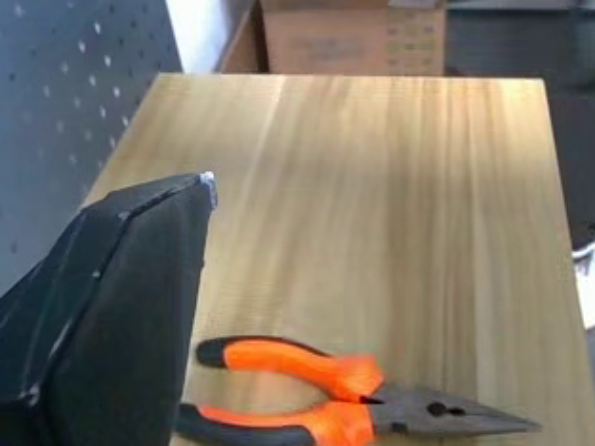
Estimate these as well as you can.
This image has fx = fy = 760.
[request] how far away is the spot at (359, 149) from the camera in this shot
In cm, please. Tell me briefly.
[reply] The distance from the camera to the spot at (359, 149) is 49.1 cm.
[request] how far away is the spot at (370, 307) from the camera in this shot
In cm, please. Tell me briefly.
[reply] The distance from the camera to the spot at (370, 307) is 39.8 cm.
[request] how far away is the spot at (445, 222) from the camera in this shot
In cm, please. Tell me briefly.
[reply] The distance from the camera to the spot at (445, 222) is 43.4 cm.
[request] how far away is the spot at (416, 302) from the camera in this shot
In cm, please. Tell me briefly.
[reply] The distance from the camera to the spot at (416, 302) is 39.6 cm.
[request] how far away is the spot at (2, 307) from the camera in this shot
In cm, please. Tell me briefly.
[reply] The distance from the camera to the spot at (2, 307) is 7.4 cm.
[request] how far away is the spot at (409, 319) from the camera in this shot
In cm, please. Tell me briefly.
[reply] The distance from the camera to the spot at (409, 319) is 38.9 cm.
